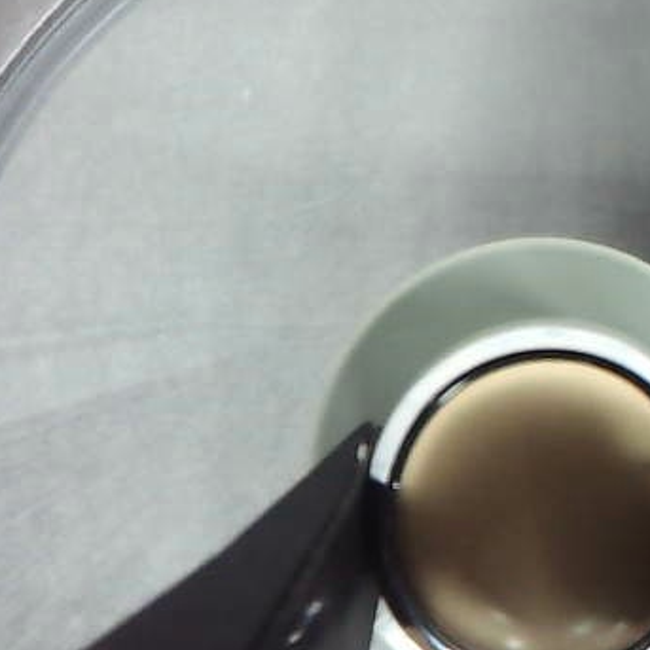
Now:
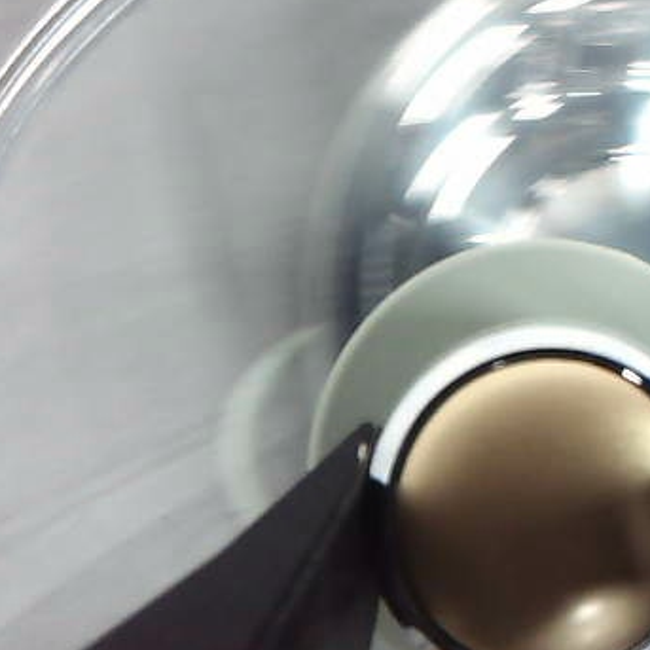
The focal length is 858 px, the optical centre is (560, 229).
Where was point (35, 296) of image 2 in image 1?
[446, 174]
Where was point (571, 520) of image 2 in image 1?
moved
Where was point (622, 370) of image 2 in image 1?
moved
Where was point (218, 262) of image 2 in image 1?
[611, 193]
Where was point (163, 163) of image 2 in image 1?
[586, 87]
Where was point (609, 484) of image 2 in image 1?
moved
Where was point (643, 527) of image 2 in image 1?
moved
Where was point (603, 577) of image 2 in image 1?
moved
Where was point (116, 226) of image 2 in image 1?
[530, 133]
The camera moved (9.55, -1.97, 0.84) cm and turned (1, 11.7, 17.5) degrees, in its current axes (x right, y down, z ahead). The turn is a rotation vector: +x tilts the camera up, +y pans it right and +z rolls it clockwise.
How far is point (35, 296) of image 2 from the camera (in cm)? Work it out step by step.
Same point in image 1: (446, 174)
Lens distortion: small
With the camera's turn undone = (446, 174) rotated by (-1, -11.7, -17.5) degrees = (253, 253)
Shift in x = 253 - 35 = 218 px
Pixels from centre = 253 - 560 = -307 px
Depth = (focal length · move right - pixels from centre · move ahead) / shift = (858 · 9.55 - (-307) · 0.84) / 218 = (8193.9 - (-257.88)) / 218 = 8451.78 / 218 = 38.8 cm
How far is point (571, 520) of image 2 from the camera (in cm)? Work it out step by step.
Same point in image 1: it moved, so can't triangulate
Depth ≈ 10.2 cm
